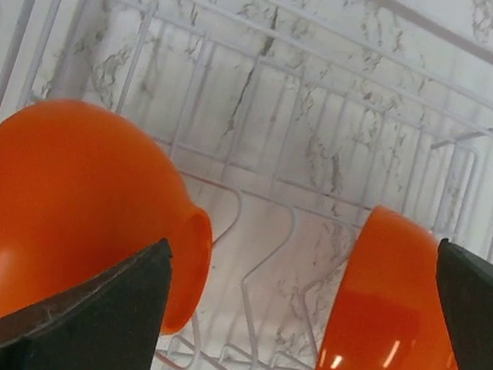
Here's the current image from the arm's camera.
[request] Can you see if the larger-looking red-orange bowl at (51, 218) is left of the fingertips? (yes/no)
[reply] yes
